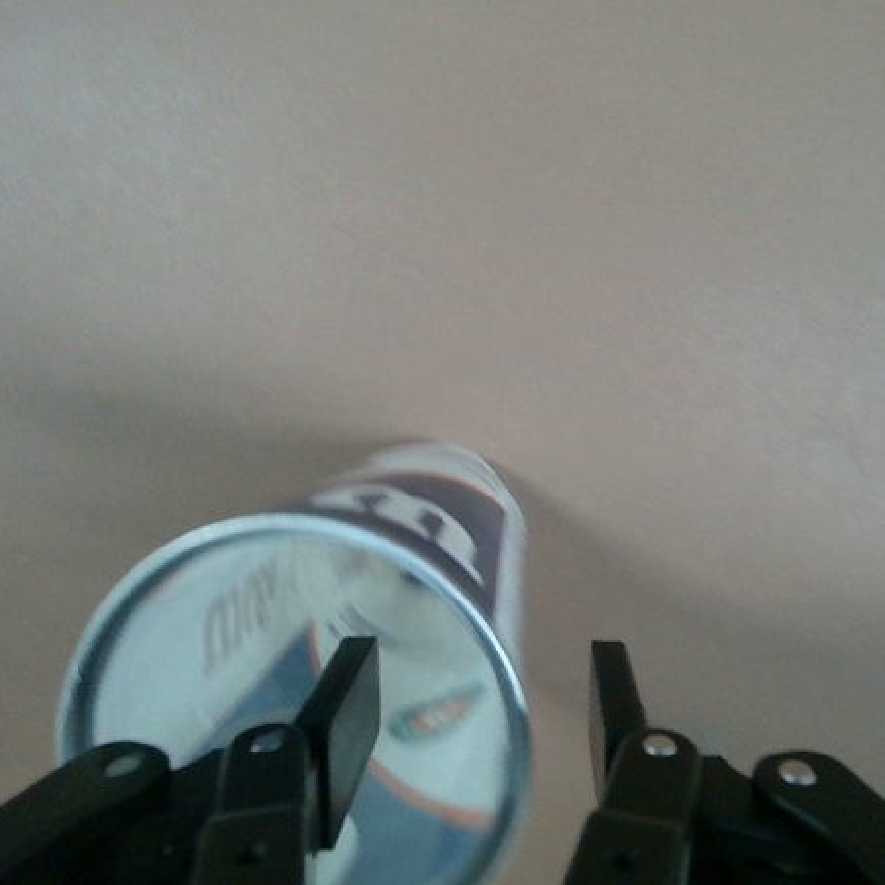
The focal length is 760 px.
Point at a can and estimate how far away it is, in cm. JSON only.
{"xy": [207, 644], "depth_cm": 17.4}
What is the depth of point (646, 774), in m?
0.110
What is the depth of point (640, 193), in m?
0.325
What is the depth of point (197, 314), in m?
0.324
